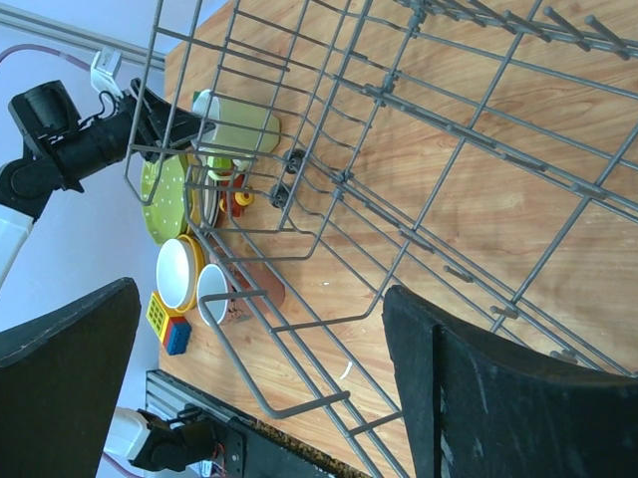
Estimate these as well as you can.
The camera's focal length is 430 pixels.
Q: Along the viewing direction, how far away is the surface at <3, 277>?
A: Close to 18.9 in.
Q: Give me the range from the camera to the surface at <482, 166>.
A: I'd estimate 16.0 in.
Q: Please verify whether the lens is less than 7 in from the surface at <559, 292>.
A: no
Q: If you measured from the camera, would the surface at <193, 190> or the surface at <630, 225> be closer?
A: The surface at <630, 225>, by the look of it.
